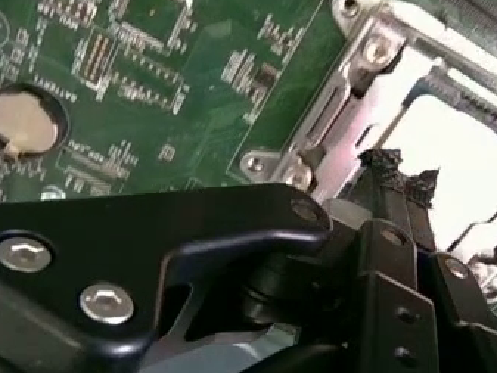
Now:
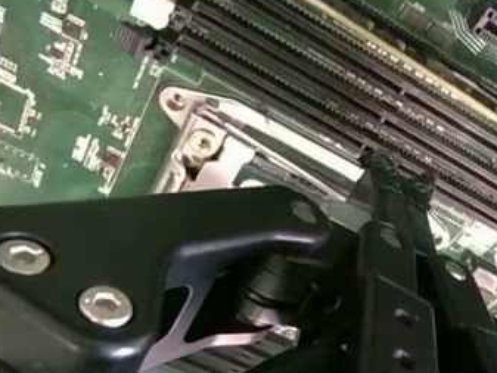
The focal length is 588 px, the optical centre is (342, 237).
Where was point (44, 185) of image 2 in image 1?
[185, 111]
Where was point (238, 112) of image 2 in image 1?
[416, 19]
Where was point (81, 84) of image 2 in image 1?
out of view
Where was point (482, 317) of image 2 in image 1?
on the gripper
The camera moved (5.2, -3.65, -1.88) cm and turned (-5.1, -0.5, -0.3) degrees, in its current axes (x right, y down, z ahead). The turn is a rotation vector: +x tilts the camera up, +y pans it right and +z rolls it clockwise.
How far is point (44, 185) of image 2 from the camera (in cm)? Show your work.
In image 1: (185, 111)
Lens distortion: small
With the camera's turn undone = (185, 111) rotated by (5.1, 0.5, 0.3) degrees = (188, 55)
Shift in x = 188 - 44 = 144 px
Pixels from centre = 188 - 342 = -154 px
Depth = (focal length * move right - pixels from centre * move ahead) / shift = (588 * 5.2 - (-154) * (-1.88)) / 144 = (3057.6 - 289.52) / 144 = 2768.08 / 144 = 19.2 cm
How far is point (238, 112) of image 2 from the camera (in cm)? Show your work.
In image 1: (416, 19)
Lens distortion: small
With the camera's turn undone = (416, 19) rotated by (5.1, 0.5, 0.3) degrees = (425, -43)
Shift in x = 425 - 238 = 187 px
Pixels from centre = 425 - 342 = 83 px
Depth = (focal length * move right - pixels from centre * move ahead) / shift = (588 * 5.2 - 83 * (-1.88)) / 187 = (3057.6 - (-156.04)) / 187 = 3213.64 / 187 = 17.2 cm
